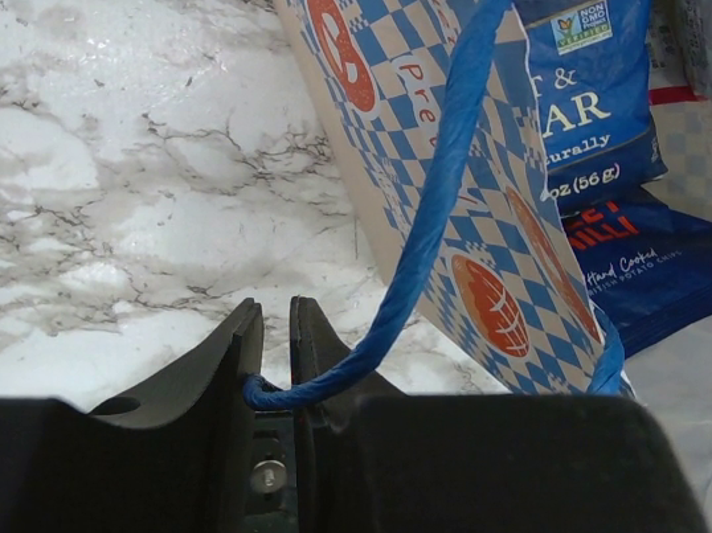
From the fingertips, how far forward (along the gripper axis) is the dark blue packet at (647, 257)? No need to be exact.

Around 69 mm forward.

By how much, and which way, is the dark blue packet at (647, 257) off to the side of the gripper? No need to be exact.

173 mm to the right or so.

